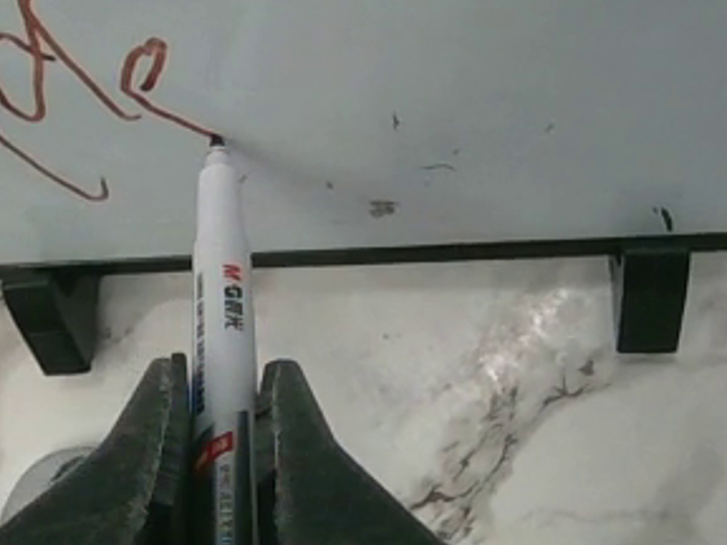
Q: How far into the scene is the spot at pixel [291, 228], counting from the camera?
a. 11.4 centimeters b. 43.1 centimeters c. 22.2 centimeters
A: c. 22.2 centimeters
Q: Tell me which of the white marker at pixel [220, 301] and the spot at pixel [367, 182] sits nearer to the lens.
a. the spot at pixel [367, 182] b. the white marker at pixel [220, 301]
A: b. the white marker at pixel [220, 301]
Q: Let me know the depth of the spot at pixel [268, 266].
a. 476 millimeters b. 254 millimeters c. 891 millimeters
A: b. 254 millimeters
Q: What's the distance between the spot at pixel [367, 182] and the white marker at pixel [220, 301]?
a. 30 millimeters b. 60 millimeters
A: b. 60 millimeters
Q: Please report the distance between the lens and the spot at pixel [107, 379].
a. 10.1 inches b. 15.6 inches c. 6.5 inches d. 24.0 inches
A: a. 10.1 inches
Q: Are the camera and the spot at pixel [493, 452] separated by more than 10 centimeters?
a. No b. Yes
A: b. Yes
